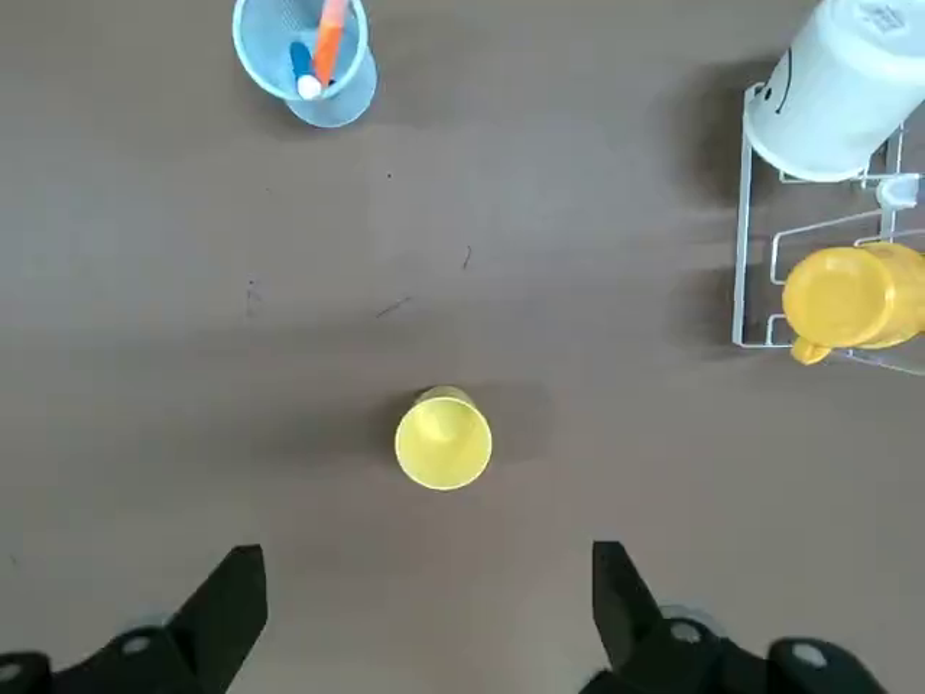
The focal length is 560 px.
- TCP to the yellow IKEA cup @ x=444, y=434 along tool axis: 31.3 centimetres
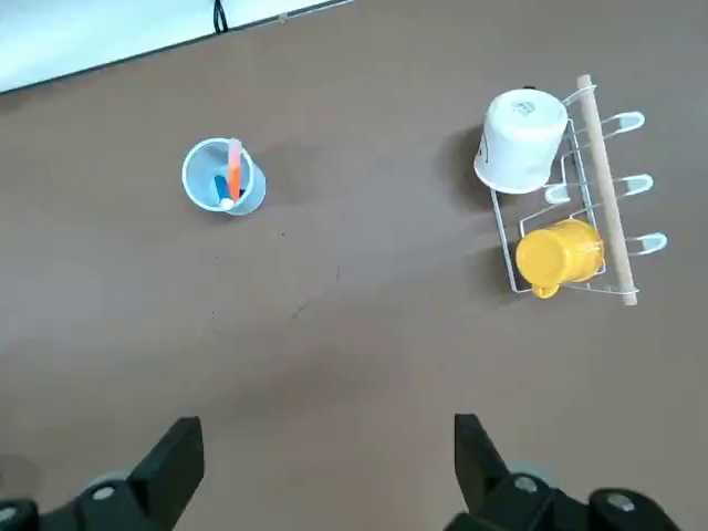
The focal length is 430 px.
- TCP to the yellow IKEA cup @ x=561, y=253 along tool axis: 31.1 centimetres
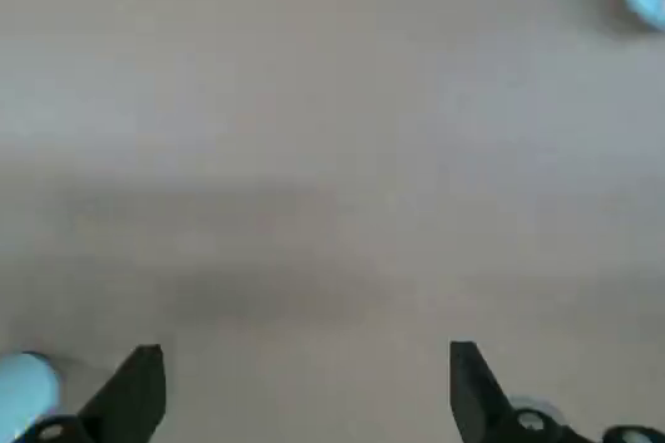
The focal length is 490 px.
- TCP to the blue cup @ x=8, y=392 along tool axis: 18.1 centimetres
